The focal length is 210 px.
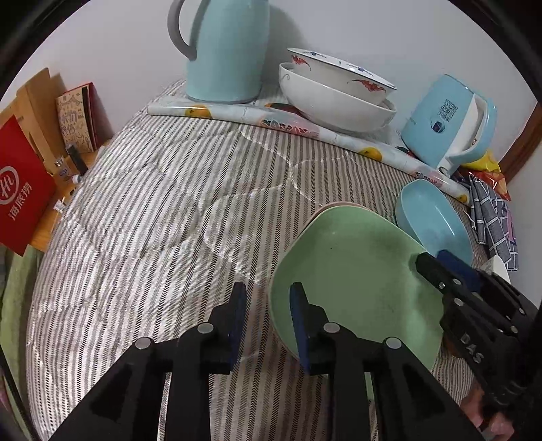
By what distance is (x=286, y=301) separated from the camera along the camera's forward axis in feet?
0.445

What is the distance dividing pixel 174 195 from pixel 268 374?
17.3 centimetres

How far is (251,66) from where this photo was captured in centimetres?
23.3

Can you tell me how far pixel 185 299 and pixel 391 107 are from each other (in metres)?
0.377

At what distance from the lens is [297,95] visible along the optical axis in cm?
22.5

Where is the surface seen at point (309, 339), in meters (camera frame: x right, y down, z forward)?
(0.016, 0.041, 0.074)

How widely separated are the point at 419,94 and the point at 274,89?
33.2 centimetres

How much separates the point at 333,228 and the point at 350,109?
160mm

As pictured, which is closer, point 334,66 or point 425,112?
point 334,66

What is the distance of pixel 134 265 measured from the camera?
0.474ft

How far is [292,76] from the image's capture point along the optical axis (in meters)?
0.207

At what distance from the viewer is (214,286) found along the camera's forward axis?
0.150m

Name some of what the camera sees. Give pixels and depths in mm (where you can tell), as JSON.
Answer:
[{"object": "pink plate", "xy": [345, 203]}, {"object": "bed", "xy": [163, 217], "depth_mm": 169}]

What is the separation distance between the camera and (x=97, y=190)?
0.168 meters

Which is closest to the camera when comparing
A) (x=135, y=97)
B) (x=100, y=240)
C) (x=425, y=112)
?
(x=100, y=240)

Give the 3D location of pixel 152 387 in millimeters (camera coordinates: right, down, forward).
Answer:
(-42, 55, 52)

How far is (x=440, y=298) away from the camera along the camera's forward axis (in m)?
0.139

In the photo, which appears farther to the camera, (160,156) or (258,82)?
(258,82)
